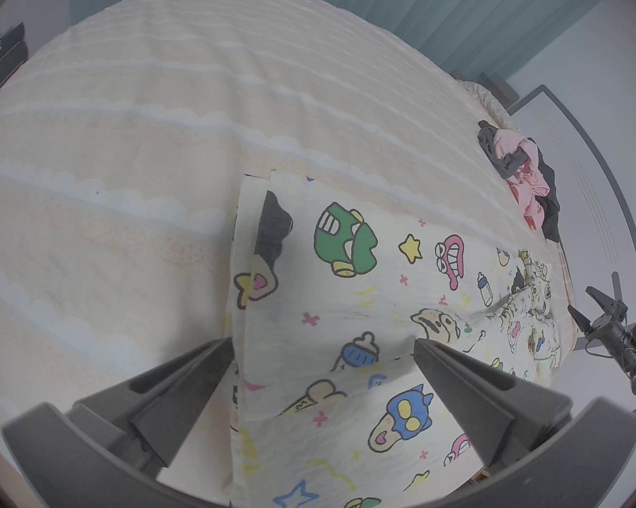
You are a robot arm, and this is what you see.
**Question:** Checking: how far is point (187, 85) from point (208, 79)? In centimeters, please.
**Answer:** ~2.1 cm

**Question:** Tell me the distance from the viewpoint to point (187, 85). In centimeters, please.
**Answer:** I'd estimate 12.0 cm.

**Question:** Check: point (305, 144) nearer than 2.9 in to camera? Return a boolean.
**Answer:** False

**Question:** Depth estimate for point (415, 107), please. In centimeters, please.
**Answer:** It's about 26.7 cm away.

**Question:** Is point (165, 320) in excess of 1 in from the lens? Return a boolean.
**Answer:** True

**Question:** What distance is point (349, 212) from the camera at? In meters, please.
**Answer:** Roughly 0.131 m from the viewpoint.

